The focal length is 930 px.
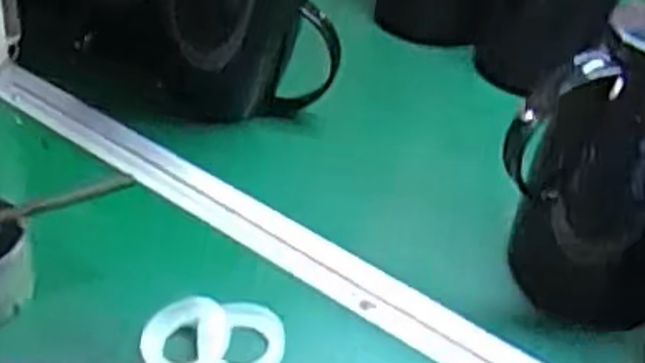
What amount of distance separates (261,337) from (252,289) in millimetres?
45

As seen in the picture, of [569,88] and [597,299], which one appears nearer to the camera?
[569,88]

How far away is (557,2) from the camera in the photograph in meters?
1.08

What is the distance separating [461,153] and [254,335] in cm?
26.2

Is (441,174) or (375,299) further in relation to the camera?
(441,174)

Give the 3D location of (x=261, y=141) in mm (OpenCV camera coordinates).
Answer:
(-54, -35, 814)

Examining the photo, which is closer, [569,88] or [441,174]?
[569,88]

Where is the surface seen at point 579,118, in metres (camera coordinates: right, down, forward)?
(0.175, -0.043, 0.627)

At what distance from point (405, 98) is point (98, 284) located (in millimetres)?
338

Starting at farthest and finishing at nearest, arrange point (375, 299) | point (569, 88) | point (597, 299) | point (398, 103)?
point (398, 103) → point (597, 299) → point (375, 299) → point (569, 88)

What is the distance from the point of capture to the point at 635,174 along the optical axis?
2.224ft

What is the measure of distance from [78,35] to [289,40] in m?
0.22

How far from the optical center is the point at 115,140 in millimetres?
792

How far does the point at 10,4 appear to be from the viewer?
81.5 centimetres

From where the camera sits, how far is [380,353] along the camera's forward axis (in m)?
0.65

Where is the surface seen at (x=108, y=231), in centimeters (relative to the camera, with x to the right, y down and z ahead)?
(-15.3, 3.5, 66.8)

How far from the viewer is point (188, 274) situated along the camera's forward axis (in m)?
0.68

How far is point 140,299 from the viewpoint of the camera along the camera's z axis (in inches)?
26.30

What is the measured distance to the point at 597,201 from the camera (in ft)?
2.28

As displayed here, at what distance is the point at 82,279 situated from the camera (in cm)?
65.8

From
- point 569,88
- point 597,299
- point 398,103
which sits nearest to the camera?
point 569,88

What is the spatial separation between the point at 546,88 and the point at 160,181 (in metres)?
0.33

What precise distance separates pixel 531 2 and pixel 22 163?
613 mm
